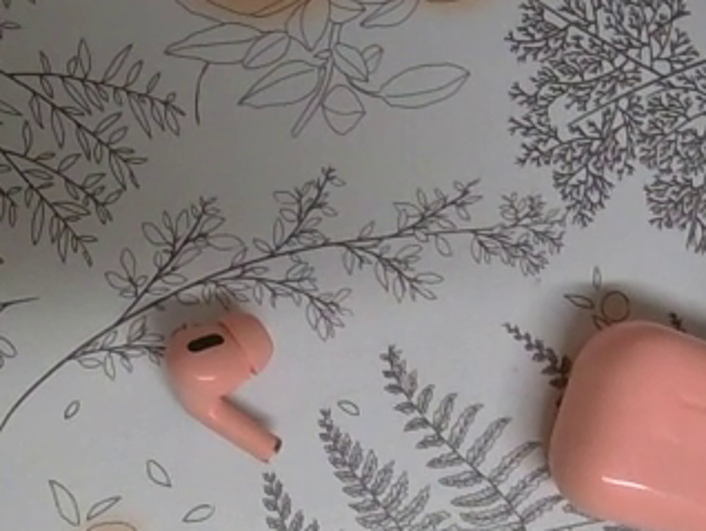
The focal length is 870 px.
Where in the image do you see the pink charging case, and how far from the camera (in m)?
(680, 432), 0.188 m

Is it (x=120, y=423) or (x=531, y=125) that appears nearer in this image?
(x=120, y=423)

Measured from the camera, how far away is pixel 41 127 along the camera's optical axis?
165mm

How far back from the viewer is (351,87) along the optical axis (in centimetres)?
18.6

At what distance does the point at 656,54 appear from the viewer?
209mm

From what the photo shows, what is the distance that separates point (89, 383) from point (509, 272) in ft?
0.31

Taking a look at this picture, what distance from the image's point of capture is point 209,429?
0.579ft

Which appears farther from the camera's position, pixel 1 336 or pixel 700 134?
pixel 700 134

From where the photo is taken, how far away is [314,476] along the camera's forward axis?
0.603 feet

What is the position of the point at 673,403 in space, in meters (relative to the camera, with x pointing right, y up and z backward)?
(0.068, -0.030, -0.187)

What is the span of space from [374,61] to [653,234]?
3.07 inches

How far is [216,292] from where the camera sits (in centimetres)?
17.7

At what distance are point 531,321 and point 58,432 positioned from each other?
106 mm

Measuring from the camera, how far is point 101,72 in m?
0.17

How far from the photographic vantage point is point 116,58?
17.0 centimetres

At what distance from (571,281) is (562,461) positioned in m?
0.04

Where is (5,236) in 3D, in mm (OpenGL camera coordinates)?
(-67, 6, -163)

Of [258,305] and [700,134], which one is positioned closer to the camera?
[258,305]
